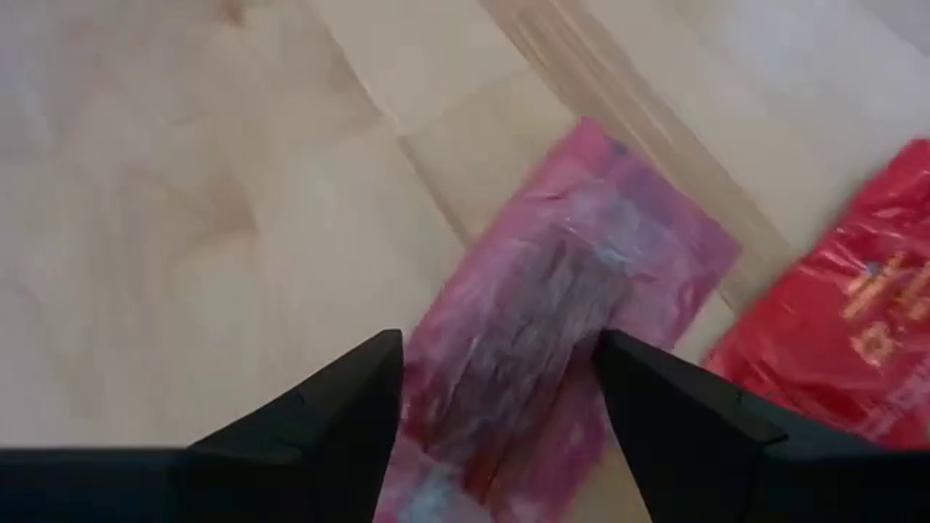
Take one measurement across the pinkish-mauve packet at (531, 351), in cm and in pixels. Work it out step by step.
Real size ~ 4.5 cm
Edges: (443, 291), (600, 398)
Size in the image = sqrt((600 - 443)**2 + (398 - 291)**2) = 190 px
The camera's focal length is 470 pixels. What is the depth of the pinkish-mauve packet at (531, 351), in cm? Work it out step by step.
Depth = focal length * real size / size in the image = 470 * 4.5 / 190 = 11.1 cm
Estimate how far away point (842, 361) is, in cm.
9.6
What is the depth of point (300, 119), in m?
0.146
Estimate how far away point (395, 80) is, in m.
0.148
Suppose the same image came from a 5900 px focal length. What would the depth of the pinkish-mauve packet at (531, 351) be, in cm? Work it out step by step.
Depth = focal length * real size / size in the image = 5900 * 4.5 / 190 = 139.7 cm
